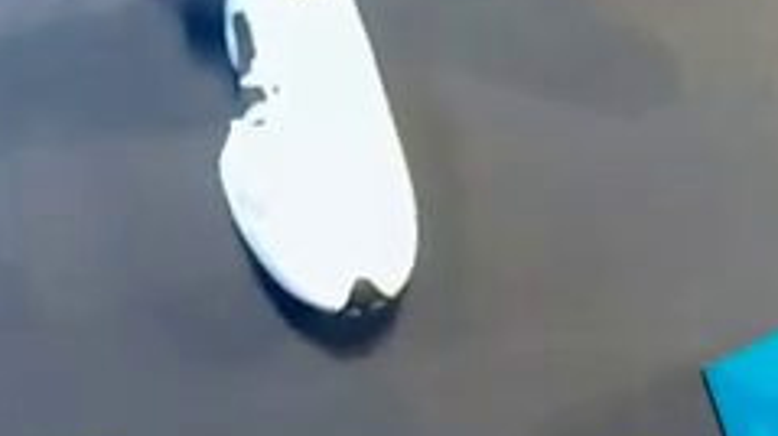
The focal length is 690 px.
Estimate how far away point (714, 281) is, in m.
0.49
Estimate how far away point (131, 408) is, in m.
0.41
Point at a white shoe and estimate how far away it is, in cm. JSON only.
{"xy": [317, 183], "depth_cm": 36.6}
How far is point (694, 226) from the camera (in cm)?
50.6
